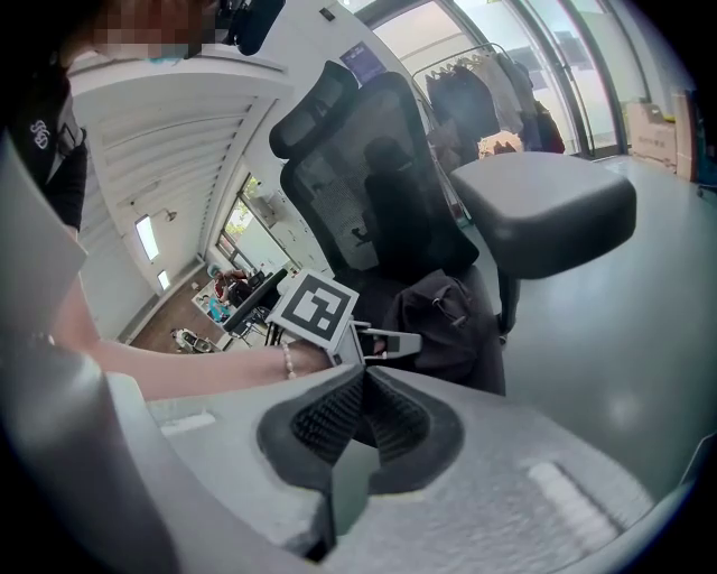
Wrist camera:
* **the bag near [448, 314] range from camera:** 0.232 m
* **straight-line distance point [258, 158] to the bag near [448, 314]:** 3.074 m
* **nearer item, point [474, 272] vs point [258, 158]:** Point [474, 272]
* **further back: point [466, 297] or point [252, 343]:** Point [252, 343]
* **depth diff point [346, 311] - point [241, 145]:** -1.632 m
